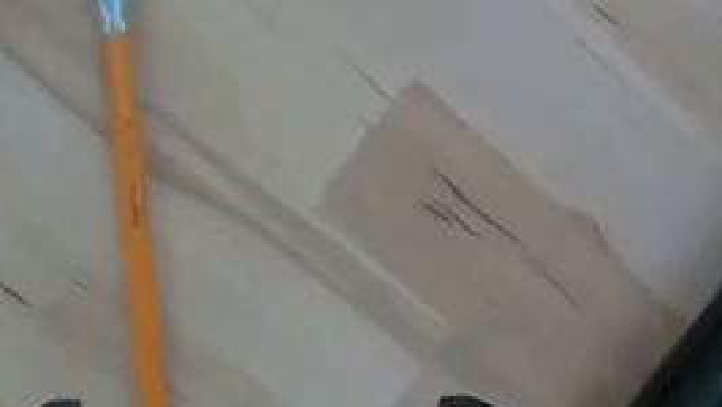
Query: Could you estimate how far pixel (x=476, y=44) is from the camera? Answer in a sentence.
Result: The scene depth at pixel (x=476, y=44) is 254 millimeters.
Query: how far is pixel (x=120, y=175) from pixel (x=362, y=172) in real life
Answer in a sentence.
Result: Measured point to point, pixel (x=362, y=172) and pixel (x=120, y=175) are 65 millimeters apart.
Query: What is the distance between pixel (x=555, y=261) and pixel (x=476, y=44), measured point to point? Answer in a sentence.
Result: distance from pixel (x=555, y=261) to pixel (x=476, y=44) is roughly 64 millimeters
